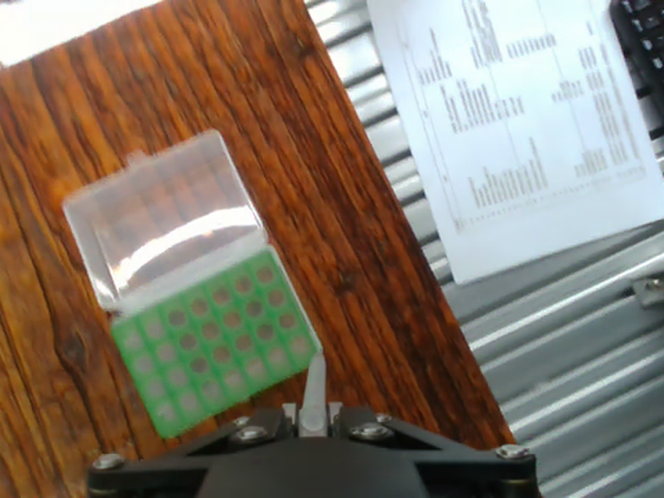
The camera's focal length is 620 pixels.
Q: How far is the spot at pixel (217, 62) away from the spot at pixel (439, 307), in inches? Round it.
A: Estimated: 12 in.
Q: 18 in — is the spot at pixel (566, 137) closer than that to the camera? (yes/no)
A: no
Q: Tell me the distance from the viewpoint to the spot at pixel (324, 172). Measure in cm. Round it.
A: 57 cm from the camera.
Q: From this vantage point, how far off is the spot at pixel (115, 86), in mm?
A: About 562 mm.
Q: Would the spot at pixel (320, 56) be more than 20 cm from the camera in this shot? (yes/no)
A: yes
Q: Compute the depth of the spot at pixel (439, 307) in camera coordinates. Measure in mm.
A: I'd say 571 mm.
